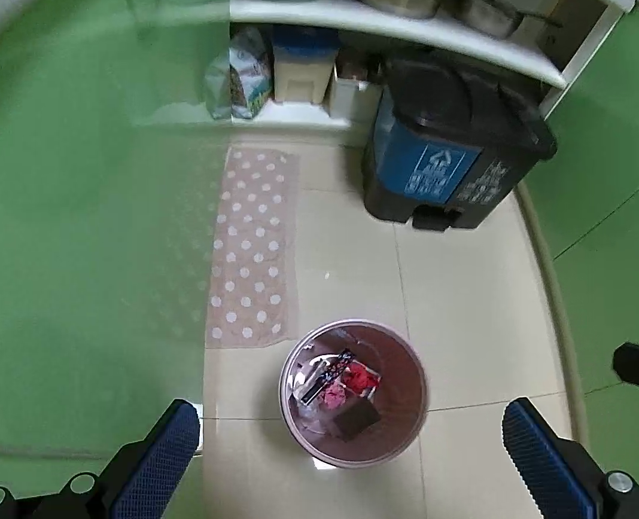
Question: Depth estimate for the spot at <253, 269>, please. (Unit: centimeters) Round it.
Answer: 87

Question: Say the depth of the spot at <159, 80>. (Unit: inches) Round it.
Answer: 13

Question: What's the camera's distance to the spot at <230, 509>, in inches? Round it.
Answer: 24

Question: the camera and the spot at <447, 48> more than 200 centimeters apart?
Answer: No

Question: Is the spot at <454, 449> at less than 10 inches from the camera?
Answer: No

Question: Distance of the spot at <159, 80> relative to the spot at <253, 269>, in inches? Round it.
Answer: 23

